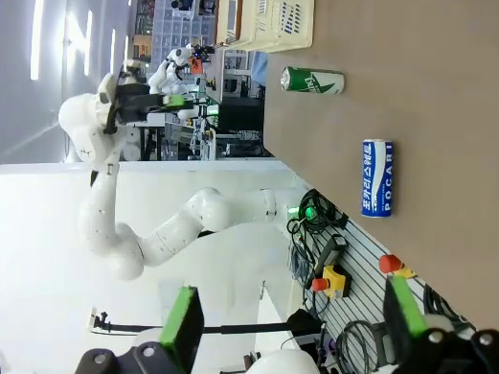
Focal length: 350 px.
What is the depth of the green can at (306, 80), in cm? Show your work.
Actual size ≈ 14.0 cm
Opposite edges: (281, 78), (344, 83)
Apparent size = √((344 - 281)² + (83 - 78)²) = 63 px
Distance = focal length · actual size / apparent size = 350 · 14.0 / 63 = 77.8 cm
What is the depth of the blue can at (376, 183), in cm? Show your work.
Actual size ≈ 12.9 cm
Opposite edges: (376, 217), (378, 140)
Apparent size = √((378 - 376)² + (217 - 140)²) = 77 px
Distance = focal length · actual size / apparent size = 350 · 12.9 / 77 = 58.6 cm
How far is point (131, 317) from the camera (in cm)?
203.2
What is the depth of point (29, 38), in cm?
255.4
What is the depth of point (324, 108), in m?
0.828
